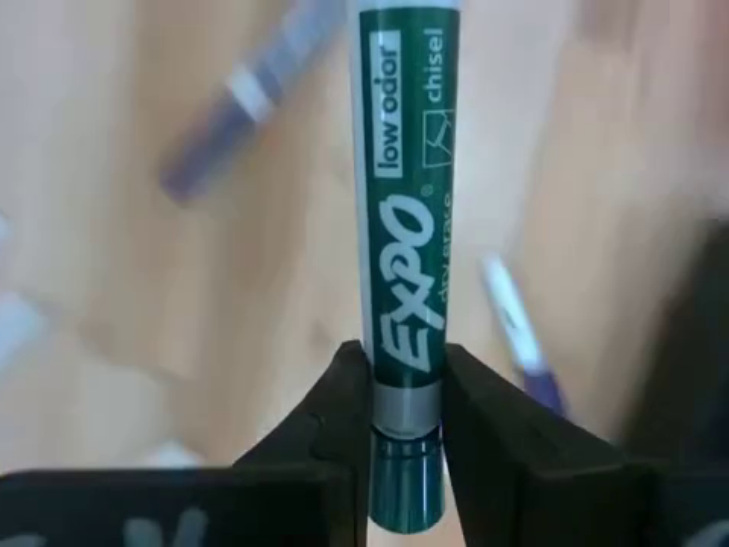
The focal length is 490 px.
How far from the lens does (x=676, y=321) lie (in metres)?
0.221

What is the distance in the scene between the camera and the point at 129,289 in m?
0.208

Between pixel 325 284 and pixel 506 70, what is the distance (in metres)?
0.119

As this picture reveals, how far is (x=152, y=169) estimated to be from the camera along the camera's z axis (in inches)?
7.93

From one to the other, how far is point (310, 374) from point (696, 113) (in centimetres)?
20.6

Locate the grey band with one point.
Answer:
[406, 398]

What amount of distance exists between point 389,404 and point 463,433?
0.056ft

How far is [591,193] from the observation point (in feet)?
0.720

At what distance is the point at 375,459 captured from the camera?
0.317ft

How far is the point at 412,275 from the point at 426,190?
0.015 meters

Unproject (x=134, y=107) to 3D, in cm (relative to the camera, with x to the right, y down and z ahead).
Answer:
(-9.4, -6.8, 19.7)

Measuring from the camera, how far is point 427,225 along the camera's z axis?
80mm

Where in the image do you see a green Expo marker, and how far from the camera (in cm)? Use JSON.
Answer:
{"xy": [406, 181], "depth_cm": 7.7}

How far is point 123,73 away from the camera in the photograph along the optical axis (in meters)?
0.195

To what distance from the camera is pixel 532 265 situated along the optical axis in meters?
0.222

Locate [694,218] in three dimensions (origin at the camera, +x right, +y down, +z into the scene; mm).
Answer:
(150, -25, 225)

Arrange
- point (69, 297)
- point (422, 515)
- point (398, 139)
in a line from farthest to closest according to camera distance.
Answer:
1. point (69, 297)
2. point (422, 515)
3. point (398, 139)

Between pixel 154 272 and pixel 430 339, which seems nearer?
pixel 430 339

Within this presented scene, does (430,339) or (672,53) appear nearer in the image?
(430,339)
